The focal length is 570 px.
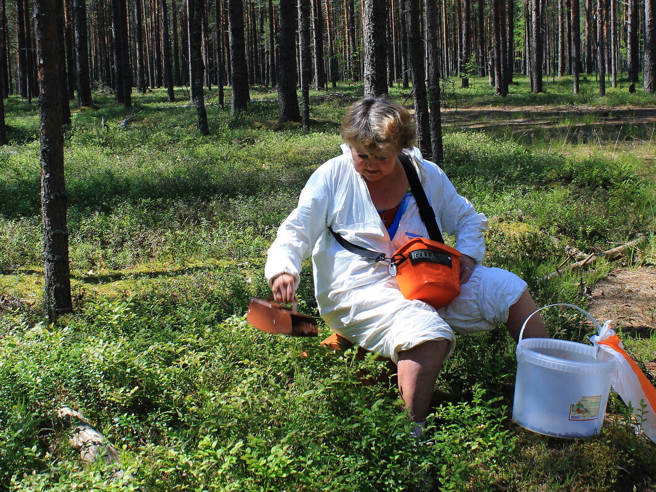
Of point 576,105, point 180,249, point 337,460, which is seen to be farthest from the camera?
point 576,105

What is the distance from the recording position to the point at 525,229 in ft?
20.5

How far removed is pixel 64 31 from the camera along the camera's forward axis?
28298mm

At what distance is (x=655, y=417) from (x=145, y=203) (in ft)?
22.1

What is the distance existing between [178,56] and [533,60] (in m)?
31.5

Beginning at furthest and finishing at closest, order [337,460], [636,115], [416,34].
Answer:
[636,115] > [416,34] > [337,460]

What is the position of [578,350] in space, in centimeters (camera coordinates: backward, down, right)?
(-291, 54, 128)

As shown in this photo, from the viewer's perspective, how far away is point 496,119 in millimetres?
18770

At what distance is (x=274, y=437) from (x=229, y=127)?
14342 millimetres

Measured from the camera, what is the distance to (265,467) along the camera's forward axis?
221 cm

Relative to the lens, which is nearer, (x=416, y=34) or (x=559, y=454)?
(x=559, y=454)

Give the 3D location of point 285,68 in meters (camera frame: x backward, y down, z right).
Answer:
(-16.18, -5.04, -1.20)

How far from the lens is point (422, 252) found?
2961 millimetres

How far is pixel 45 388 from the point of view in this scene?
306 centimetres

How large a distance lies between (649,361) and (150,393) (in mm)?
3161

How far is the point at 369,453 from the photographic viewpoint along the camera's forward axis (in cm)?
250

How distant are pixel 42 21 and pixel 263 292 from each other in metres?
2.69

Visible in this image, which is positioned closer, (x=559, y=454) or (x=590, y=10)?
(x=559, y=454)

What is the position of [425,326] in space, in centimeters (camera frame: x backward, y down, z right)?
(-278, 39, 48)

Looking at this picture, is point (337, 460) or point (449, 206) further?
point (449, 206)

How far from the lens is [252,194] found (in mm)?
8670

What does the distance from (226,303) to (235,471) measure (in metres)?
2.56

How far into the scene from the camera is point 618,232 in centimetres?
625
